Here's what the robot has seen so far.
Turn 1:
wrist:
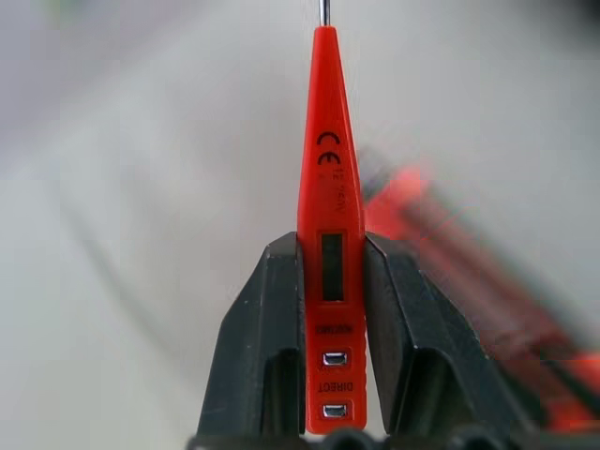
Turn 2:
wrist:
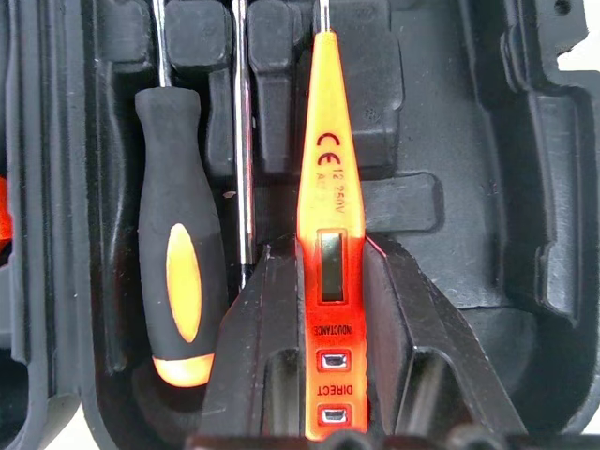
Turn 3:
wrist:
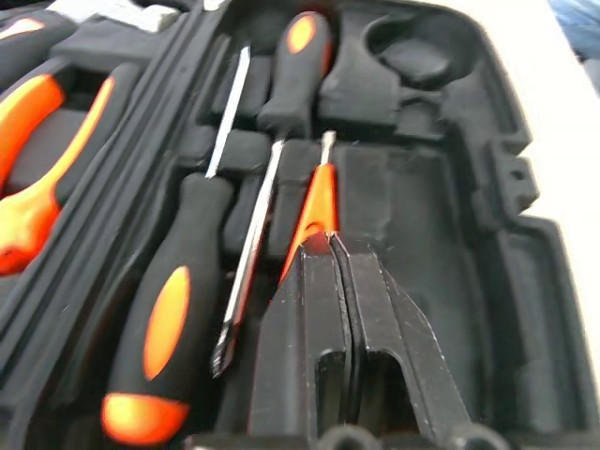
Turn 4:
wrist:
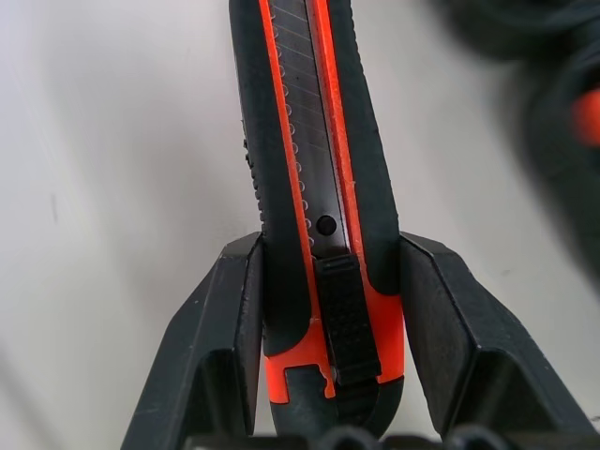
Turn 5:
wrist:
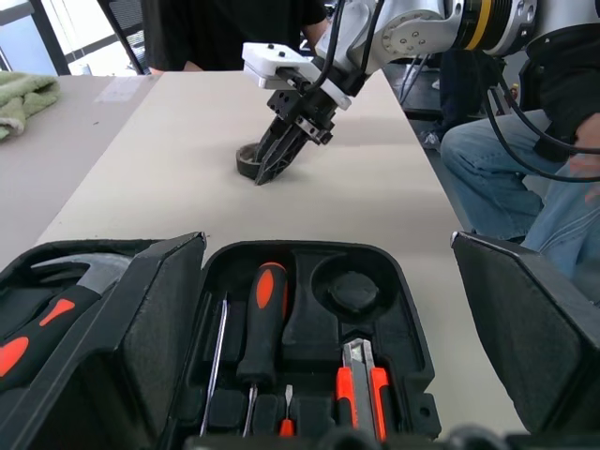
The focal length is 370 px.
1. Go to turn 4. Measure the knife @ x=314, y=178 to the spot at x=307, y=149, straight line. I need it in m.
~0.007 metres
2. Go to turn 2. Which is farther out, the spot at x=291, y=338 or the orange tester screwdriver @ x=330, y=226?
the orange tester screwdriver @ x=330, y=226
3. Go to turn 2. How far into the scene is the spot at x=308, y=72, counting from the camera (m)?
~0.105 metres
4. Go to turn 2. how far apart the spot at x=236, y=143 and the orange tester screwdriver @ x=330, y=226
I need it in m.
~0.036 metres
